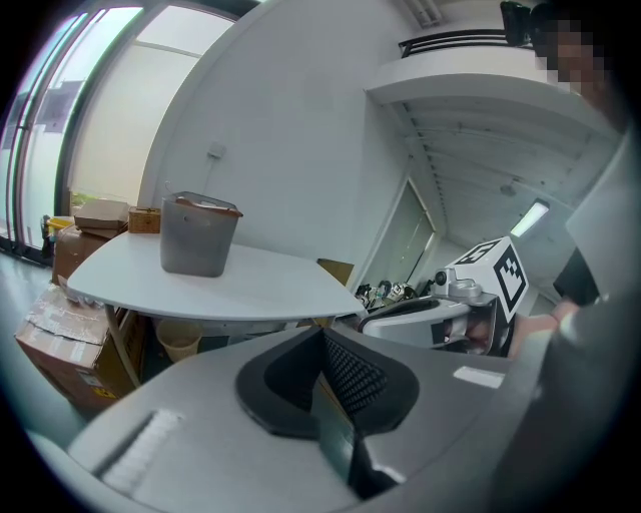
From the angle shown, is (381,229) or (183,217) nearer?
(183,217)

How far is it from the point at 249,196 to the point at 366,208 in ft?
4.059

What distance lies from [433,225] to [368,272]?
3.053 m

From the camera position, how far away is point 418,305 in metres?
0.162

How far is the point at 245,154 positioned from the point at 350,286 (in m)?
1.945

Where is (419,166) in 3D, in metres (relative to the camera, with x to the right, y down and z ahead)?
(1.519, -1.365, 1.904)

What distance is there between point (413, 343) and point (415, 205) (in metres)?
3.432

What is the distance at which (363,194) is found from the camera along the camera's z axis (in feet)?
4.989

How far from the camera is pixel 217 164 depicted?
71.7 cm

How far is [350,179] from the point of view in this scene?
1.332 m

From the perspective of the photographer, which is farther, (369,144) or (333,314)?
(369,144)

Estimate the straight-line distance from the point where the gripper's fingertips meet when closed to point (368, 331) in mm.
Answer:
46

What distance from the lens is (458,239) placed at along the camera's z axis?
12.674 feet

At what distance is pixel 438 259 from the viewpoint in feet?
13.809

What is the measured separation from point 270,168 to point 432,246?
17.213 ft

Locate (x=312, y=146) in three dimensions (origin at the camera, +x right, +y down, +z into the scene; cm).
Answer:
(-6.0, -81.4, 99.4)

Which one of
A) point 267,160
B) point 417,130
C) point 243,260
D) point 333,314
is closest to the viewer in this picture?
point 333,314

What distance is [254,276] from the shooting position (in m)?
0.631

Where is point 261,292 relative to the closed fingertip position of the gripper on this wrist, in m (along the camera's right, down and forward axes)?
(-0.234, 0.089, 0.438)

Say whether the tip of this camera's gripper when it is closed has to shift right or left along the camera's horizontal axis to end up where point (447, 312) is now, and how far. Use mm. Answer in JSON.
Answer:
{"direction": "right", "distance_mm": 104}

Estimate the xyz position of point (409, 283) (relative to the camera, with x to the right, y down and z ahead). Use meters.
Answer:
(2.804, 0.899, 4.373)

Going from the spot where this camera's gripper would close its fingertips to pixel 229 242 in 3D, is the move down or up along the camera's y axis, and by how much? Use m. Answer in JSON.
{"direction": "up", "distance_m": 0.095}

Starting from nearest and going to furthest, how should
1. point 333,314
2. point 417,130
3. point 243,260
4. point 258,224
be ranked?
point 333,314
point 243,260
point 258,224
point 417,130

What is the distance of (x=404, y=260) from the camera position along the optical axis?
353.7cm

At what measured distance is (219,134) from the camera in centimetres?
64.0

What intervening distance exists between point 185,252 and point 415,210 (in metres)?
3.591

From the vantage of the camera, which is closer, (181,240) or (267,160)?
(181,240)
